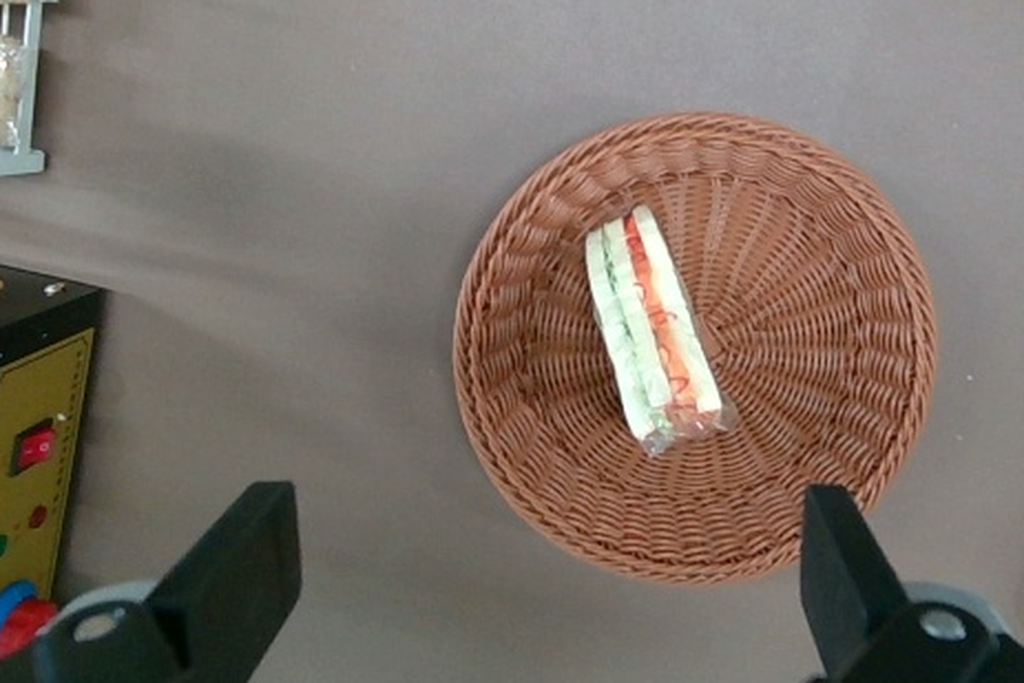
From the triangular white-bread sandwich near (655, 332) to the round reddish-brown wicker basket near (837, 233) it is 14.8 cm.
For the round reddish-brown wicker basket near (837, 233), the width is 29.2 cm.
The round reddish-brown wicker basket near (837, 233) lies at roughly 54.4 cm from the camera.
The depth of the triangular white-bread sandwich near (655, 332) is 47.2 cm.
